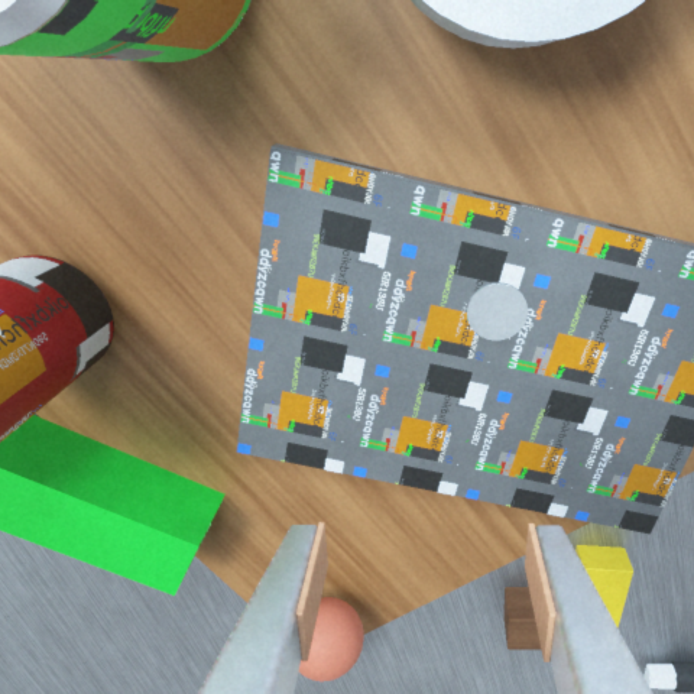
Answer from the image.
<question>Looking at the image, how far left or right of the fingertips is the coin at (496,311)? Measure in cm. Use a full sentence.</question>
<answer>The off-center distance of the coin at (496,311) from the gripper centerline is 2.8 centimeters right.</answer>
<question>Advance the TCP 20 centimeters along its approach direction: would it remain short of the ball at (334,641)? Yes or no?</question>
<answer>no</answer>
<question>What's the distance between the gripper's fingertips and the block at (519,619)? Measure in cm. Use a full sentence.</question>
<answer>The gap between the jaw tips and the block at (519,619) is about 22.8 centimeters.</answer>
